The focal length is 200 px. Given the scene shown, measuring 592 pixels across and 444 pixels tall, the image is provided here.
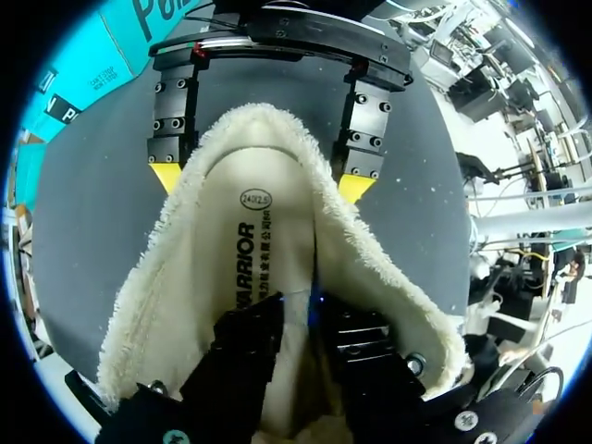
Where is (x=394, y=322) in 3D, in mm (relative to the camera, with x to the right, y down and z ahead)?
(40, 40, 70)

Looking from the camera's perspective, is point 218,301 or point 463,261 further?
point 463,261

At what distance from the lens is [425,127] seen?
168mm

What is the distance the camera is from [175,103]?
0.07 metres

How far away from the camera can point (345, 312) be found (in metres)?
0.08

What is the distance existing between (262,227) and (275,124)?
0.182 ft

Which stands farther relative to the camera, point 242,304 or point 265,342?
point 242,304

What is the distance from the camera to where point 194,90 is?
0.07 metres

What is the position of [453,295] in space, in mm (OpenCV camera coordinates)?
(169, 76, 159)

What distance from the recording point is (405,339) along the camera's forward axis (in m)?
0.06

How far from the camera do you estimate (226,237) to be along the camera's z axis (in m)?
0.10

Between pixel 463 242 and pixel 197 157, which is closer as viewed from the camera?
pixel 197 157

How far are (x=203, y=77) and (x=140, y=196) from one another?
0.12 m

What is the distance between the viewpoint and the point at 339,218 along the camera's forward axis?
8.6 centimetres

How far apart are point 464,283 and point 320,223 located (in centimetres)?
20.7

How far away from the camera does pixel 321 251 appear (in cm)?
10.3

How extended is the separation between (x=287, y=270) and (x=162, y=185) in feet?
0.36
